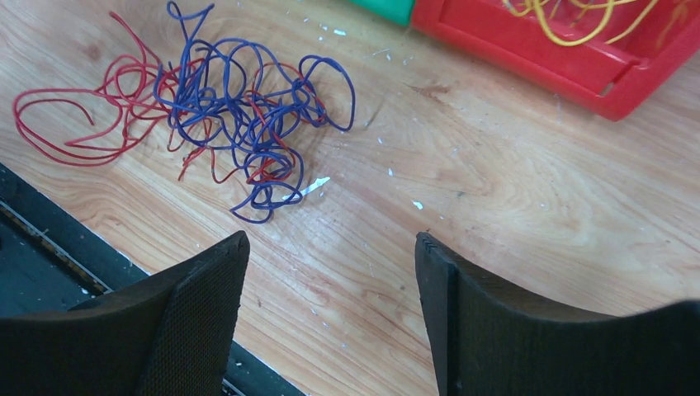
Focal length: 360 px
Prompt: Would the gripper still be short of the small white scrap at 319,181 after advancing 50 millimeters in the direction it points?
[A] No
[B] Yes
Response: [B]

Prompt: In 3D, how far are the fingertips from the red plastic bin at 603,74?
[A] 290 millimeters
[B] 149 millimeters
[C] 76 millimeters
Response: [B]

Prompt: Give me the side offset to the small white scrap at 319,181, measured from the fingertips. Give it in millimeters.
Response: left by 12 millimeters

